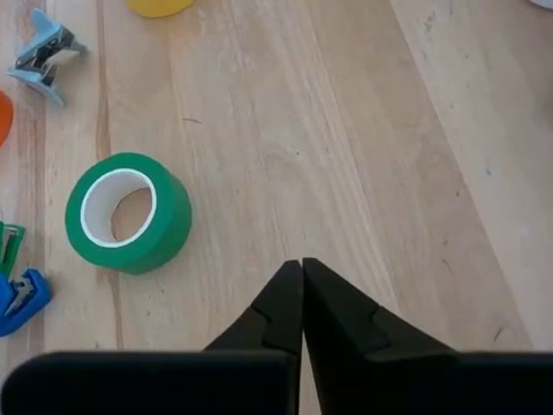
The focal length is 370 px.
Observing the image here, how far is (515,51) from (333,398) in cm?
21.0

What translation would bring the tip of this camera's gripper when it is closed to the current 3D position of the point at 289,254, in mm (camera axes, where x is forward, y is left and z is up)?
(80, 0, -4)

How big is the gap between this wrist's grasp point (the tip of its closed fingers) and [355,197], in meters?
0.093

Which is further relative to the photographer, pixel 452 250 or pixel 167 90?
pixel 167 90

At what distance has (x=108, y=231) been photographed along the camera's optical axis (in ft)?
0.669

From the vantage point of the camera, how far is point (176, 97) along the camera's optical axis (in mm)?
232

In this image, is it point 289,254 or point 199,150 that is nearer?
point 289,254

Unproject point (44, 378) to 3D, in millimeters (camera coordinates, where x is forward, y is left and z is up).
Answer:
(34, 22, -16)

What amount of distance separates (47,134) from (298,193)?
0.575 feet

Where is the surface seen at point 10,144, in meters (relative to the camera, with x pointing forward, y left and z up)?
(0.245, 0.181, 0.043)

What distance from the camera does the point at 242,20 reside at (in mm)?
241

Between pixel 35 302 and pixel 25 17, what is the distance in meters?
0.226

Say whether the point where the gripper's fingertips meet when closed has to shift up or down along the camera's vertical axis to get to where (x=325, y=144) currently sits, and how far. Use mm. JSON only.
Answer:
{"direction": "up", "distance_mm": 53}

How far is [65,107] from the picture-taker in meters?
0.246

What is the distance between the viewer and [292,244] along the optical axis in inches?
7.50

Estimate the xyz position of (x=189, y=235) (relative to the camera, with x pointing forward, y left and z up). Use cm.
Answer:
(20.2, 4.8, -1.5)

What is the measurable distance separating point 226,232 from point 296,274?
112 mm

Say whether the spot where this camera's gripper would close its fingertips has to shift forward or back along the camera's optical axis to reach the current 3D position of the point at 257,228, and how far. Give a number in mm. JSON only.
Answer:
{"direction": "forward", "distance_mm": 87}

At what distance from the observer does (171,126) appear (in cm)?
22.6

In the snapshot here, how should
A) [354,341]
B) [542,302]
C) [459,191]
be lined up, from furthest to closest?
[459,191]
[542,302]
[354,341]

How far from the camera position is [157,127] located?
228 millimetres

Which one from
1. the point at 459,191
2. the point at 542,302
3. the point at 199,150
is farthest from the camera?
the point at 199,150

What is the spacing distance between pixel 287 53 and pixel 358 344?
20.3 cm

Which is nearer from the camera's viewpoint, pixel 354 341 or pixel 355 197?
pixel 354 341

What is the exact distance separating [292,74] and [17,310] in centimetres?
20.2

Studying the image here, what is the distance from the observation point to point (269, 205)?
0.199 meters

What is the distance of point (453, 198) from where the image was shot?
18.4cm
